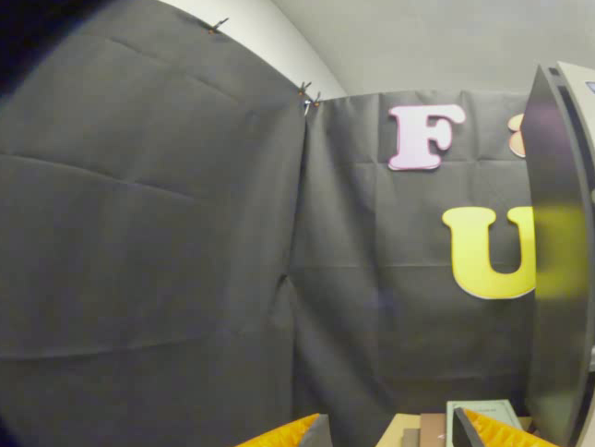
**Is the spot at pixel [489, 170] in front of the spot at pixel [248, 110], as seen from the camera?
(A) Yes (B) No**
A

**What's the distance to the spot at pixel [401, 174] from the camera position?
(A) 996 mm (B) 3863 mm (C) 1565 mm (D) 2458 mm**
A

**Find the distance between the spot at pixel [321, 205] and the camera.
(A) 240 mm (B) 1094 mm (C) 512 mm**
B

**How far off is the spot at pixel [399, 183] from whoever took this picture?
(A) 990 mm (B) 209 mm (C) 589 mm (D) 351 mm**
A

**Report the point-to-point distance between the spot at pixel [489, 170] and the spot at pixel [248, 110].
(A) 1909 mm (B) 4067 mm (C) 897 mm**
C

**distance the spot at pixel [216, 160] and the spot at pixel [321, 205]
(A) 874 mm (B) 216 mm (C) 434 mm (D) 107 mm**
C

